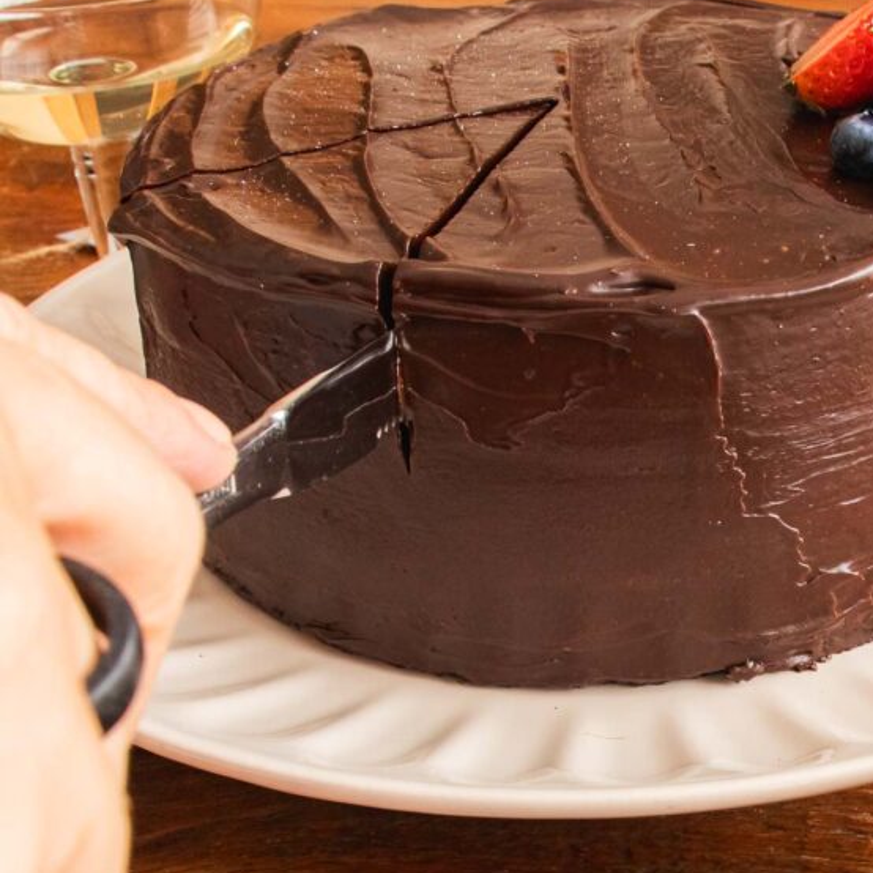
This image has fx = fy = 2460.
distance from camera to the cake server near (x=256, y=476): 45.7 cm
depth reading for the chocolate cake near (x=598, y=341): 46.9 cm
